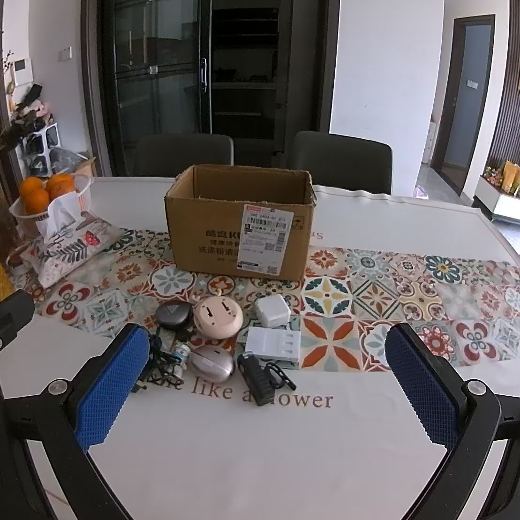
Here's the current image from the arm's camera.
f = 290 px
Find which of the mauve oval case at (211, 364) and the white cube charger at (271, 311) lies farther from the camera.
The white cube charger
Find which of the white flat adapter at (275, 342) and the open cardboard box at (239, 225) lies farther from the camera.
The open cardboard box
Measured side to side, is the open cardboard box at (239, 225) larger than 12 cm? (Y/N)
Y
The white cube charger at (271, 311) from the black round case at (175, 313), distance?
14.5 cm
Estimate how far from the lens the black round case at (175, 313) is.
41.1 cm
